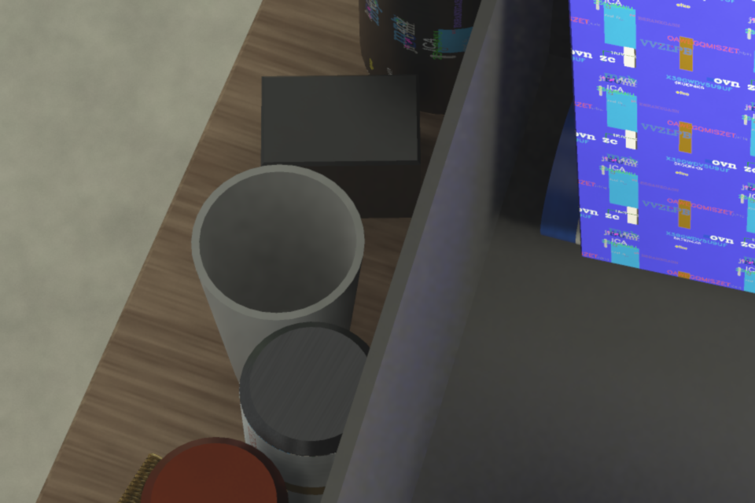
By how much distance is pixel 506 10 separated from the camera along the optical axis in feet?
3.55

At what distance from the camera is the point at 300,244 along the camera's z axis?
118.4cm

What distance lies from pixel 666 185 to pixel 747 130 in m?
0.06

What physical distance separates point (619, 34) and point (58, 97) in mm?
1201

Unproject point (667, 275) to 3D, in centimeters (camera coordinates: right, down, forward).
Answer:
(12.1, 1.0, 123.7)

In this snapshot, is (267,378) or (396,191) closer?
(267,378)

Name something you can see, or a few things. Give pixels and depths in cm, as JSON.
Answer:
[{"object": "block", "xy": [348, 135], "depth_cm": 121.3}]

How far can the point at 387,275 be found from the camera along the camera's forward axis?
4.073 feet

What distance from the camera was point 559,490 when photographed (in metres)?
1.20

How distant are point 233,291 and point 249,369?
120mm

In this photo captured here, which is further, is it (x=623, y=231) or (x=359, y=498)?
(x=623, y=231)

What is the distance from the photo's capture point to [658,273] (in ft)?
4.06

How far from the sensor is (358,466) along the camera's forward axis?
0.99 m

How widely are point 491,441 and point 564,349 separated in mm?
51

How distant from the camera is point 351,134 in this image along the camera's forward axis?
1.21 metres

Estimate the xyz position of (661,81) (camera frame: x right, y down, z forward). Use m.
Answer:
(0.100, -0.060, 1.048)

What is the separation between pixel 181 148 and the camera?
7.118 ft

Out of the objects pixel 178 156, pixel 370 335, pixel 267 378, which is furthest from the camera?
pixel 178 156
